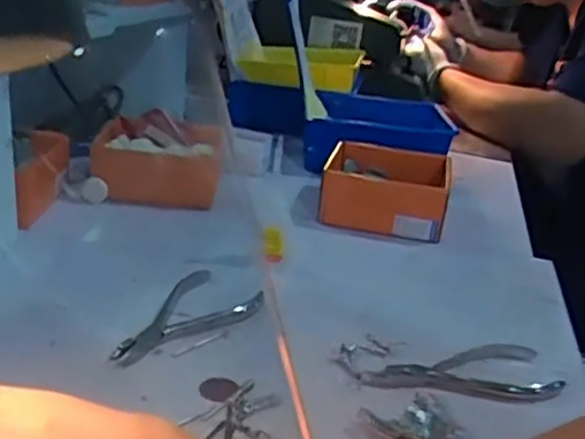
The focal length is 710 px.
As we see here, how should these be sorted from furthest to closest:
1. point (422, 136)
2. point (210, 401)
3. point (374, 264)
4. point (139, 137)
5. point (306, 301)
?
point (422, 136), point (139, 137), point (374, 264), point (306, 301), point (210, 401)

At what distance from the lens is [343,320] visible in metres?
0.511

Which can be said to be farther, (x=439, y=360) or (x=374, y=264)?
(x=374, y=264)

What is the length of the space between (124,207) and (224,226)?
100 mm

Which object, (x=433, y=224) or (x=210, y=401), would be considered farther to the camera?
(x=433, y=224)

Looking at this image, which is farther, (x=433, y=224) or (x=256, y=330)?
(x=433, y=224)

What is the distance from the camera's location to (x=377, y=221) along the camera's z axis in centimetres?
67.8

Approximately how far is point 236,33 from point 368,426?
0.780 m

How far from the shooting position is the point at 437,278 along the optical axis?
0.594 m

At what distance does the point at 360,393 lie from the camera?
0.426 metres

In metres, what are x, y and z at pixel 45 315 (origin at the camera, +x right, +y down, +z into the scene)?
(-0.164, 0.064, 0.462)

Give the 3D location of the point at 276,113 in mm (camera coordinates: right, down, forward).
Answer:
(-24, -154, 1026)

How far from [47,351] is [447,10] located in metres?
2.300

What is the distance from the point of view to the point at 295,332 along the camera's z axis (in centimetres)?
48.4

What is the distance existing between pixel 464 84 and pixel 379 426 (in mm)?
843

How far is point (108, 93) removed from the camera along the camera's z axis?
2.704 ft

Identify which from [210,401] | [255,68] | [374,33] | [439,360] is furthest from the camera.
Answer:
[374,33]

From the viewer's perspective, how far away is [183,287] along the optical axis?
0.509 m

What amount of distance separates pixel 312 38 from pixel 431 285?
684 millimetres

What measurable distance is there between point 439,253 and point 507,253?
0.069 metres

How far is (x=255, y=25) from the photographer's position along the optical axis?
1180 mm

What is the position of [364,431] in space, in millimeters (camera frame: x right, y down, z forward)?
(40, 117, 387)

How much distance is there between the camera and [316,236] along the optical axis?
2.148 ft
